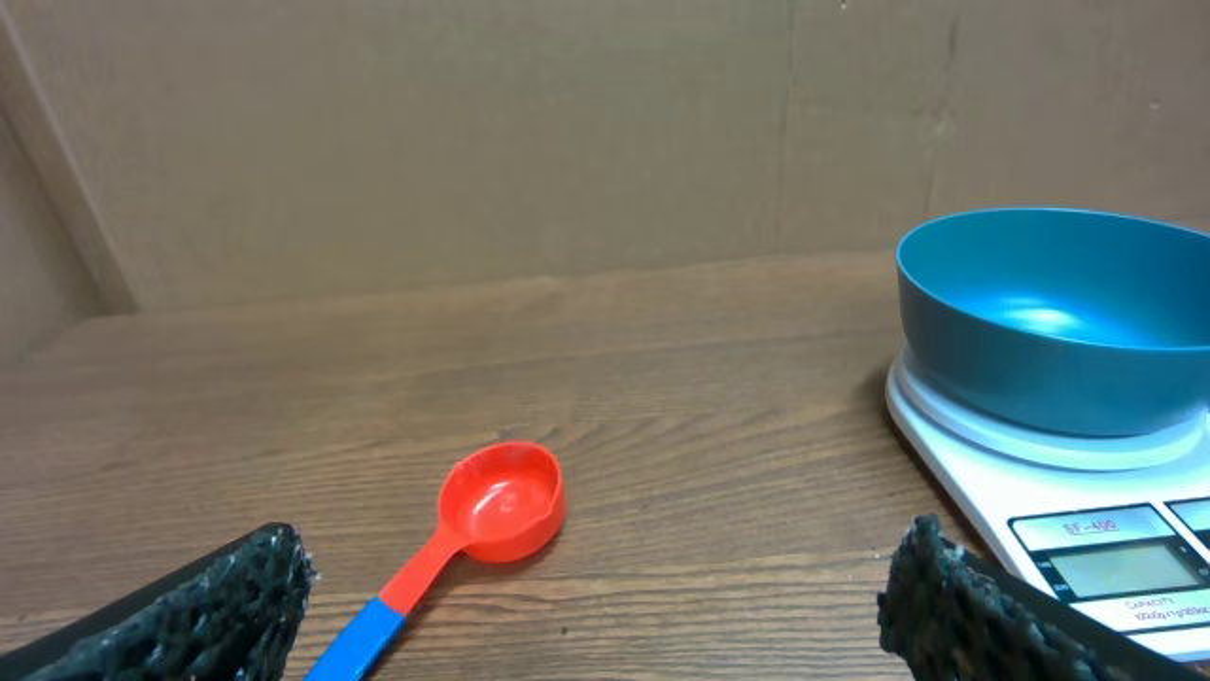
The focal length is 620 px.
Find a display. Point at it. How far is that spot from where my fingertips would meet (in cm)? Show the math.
Where the fingertips would meet: pixel (601, 559), depth ≈ 9.5 cm
Display: pixel (1127, 568), depth ≈ 25.1 cm
Ahead = object depth - fingertip depth = 25.1 - 9.5 = 15.6 cm
Right of the fingertips ≈ 21.6 cm
Down from the fingertips ≈ 6.0 cm
Straight-line distance = √(ahead² + right² + down²) = √(15.6² + 21.6² + 6.0²) = 27.3 cm
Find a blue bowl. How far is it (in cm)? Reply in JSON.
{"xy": [1055, 294], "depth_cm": 37.4}
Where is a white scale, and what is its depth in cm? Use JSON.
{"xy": [1086, 509], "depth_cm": 27.4}
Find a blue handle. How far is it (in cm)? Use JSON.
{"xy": [367, 634], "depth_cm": 25.6}
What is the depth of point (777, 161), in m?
0.56
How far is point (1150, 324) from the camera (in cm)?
34.0
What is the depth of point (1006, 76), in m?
0.54
